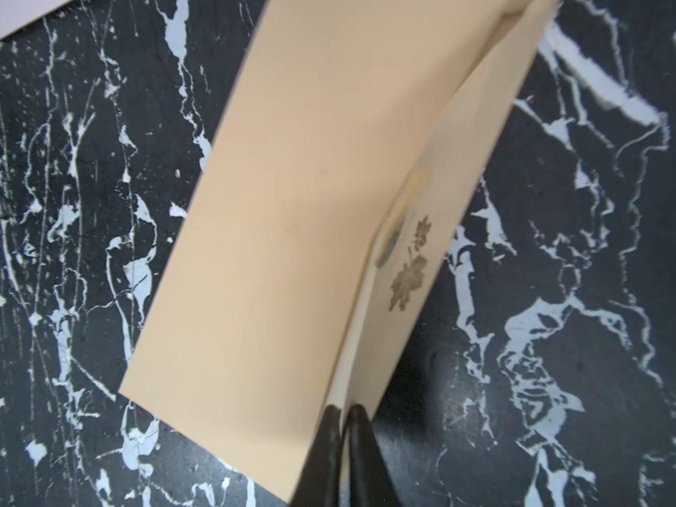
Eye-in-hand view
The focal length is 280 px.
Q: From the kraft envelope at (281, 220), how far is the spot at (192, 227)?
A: around 43 mm
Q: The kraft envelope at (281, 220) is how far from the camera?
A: around 125 mm
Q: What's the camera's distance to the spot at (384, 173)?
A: around 117 mm
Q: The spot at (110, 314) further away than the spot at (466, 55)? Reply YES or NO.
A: YES
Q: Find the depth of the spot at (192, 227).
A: around 132 mm
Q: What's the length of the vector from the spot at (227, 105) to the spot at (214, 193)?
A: around 38 mm
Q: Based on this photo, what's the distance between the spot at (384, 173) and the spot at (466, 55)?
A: around 53 mm
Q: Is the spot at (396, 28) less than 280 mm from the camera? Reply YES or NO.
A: YES
